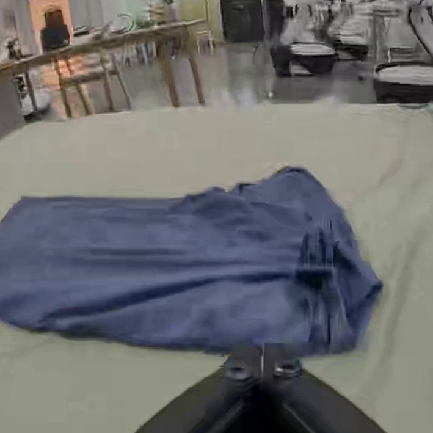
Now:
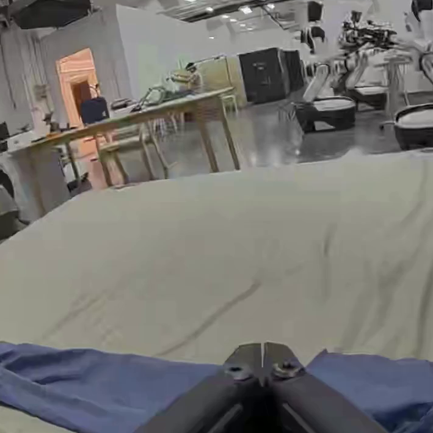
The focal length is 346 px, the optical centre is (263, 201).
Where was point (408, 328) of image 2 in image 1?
[374, 340]
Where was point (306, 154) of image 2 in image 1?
[278, 96]
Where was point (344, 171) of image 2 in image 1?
[317, 120]
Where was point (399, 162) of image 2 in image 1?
[379, 115]
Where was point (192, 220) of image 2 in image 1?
[131, 162]
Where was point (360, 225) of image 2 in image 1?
[325, 185]
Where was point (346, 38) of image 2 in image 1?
out of view
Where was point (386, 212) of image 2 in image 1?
[357, 172]
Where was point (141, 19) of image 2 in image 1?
out of view
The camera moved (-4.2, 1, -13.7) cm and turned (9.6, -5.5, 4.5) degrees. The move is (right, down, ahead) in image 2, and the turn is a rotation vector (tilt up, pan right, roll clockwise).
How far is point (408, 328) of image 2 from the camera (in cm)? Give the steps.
Same point in image 1: (374, 340)
Lens distortion: too large to triangulate
Depth ≈ 41.9 cm
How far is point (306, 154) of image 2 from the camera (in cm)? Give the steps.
Same point in image 1: (278, 96)
Lens distortion: small
Without the rotation = (278, 96) rotated by (-9.6, 5.5, -4.5) degrees = (305, 154)
Parallax in x = 305 − 306 = -1 px, too small to triangulate
Depth ≈ 330.5 cm
